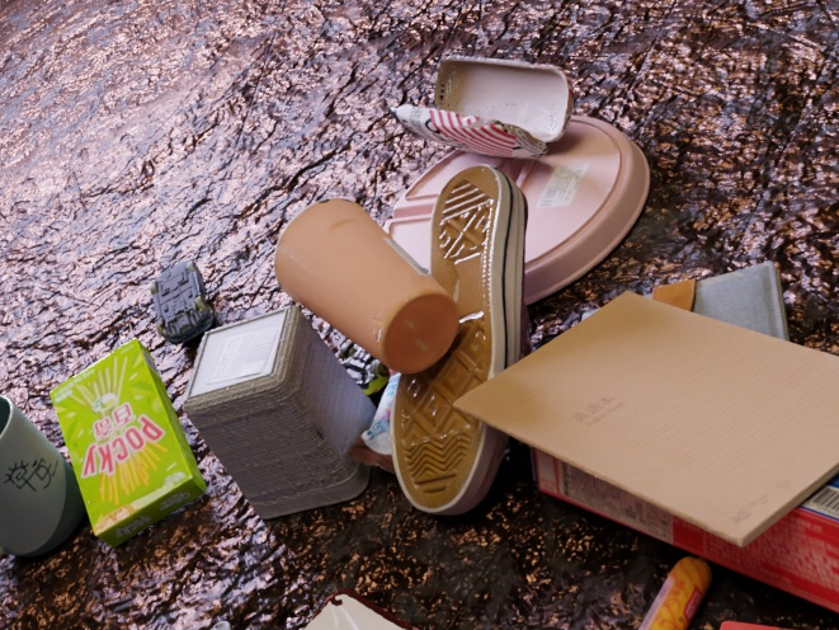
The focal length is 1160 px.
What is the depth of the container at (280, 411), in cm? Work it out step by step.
Endpoints: (217, 327), (344, 501)
Real size ≈ 14.7 cm
Apparent size = sqrt((344 - 217)^2 + (501 - 327)^2) = 215 px
Depth = focal length * real size / apparent size = 1160 * 14.7 / 215 = 79.3 cm
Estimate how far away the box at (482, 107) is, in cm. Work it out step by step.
Endpoints: (392, 110), (564, 131)
Real size ≈ 14.0 cm
Apparent size = sqrt((564 - 392)^2 + (131 - 110)^2) = 173 px
Depth = focal length * real size / apparent size = 1160 * 14.0 / 173 = 93.9 cm
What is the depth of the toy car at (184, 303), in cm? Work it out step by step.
Endpoints: (168, 267), (192, 339)
Real size ≈ 6.7 cm
Apparent size = sqrt((192 - 168)^2 + (339 - 267)^2) = 76 px
Depth = focal length * real size / apparent size = 1160 * 6.7 / 76 = 102.3 cm
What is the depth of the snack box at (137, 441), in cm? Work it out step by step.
Endpoints: (90, 366), (156, 522)
Real size ≈ 13.1 cm
Apparent size = sqrt((156 - 90)^2 + (522 - 366)^2) = 169 px
Depth = focal length * real size / apparent size = 1160 * 13.1 / 169 = 89.9 cm
